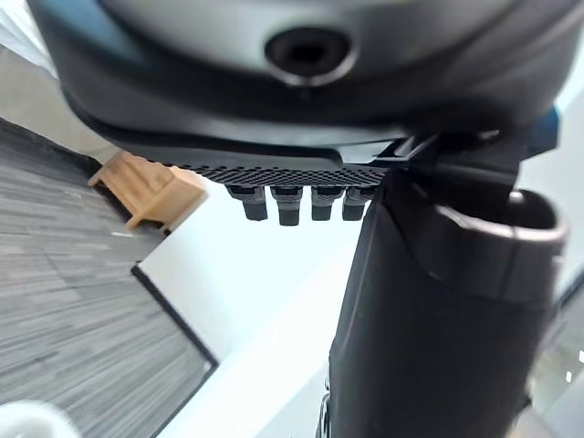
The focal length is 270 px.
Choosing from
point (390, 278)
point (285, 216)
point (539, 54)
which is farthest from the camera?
point (285, 216)

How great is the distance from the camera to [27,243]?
40.28 inches

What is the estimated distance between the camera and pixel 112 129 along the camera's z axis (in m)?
0.054

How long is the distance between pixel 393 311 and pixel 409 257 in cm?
1.4

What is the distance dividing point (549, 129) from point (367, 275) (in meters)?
0.046

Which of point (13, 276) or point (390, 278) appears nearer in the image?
point (390, 278)

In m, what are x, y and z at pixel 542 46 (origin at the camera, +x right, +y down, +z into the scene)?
(0.035, -0.027, 0.039)

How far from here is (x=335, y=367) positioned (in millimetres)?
88

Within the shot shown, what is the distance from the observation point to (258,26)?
0.131 ft

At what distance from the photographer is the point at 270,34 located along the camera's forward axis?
0.041m

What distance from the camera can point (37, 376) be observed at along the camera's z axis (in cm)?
75.7

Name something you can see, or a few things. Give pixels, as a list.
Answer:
- wooden cabinet [151,187]

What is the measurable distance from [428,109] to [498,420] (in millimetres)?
69

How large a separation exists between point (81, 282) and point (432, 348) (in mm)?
1376

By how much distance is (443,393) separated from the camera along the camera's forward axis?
0.063 metres

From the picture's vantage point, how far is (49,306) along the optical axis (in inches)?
36.20

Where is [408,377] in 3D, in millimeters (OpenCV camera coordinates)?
(25, 35, 66)

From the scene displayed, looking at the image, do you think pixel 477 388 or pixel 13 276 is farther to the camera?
pixel 13 276
